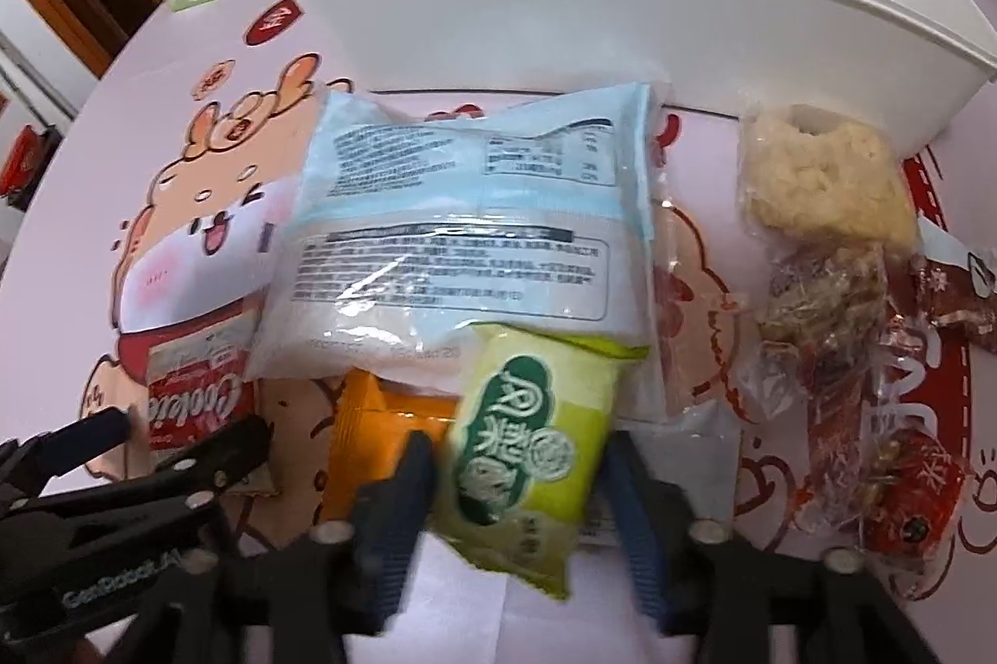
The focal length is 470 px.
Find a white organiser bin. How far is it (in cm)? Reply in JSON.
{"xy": [430, 5], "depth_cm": 14.6}
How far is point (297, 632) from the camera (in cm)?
5.1
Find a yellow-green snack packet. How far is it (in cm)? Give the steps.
Position in the image: (532, 420)
Opposite edges: (448, 430), (595, 474)
Apparent span = √((595 − 448)² + (474 − 430)²) = 153 px
Real span ≈ 3.8 cm
Distance = focal length × real span ÷ apparent span = 470 × 3.8 ÷ 153 = 11.7 cm
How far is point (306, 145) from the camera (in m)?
0.20
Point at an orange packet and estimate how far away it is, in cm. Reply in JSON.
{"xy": [374, 417], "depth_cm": 14.2}
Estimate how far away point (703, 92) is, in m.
0.17
